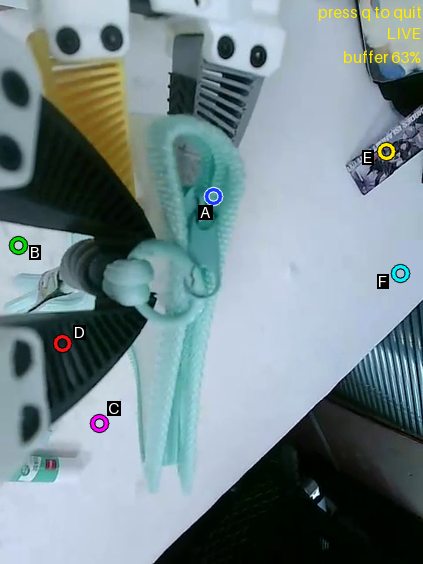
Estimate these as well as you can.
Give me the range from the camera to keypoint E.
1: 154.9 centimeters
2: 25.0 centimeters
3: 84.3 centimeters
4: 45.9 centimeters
4

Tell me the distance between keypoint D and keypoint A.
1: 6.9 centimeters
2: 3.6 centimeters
1

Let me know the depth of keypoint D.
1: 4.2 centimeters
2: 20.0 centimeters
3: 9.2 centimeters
3

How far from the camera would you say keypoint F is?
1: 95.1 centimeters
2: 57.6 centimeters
2

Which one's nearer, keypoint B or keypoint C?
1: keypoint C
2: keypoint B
2

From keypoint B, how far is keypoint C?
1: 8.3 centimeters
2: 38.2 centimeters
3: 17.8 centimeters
3

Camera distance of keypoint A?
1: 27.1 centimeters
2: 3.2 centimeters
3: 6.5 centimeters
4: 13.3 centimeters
4

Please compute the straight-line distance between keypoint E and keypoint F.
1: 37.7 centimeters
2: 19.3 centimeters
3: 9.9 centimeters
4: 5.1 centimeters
2

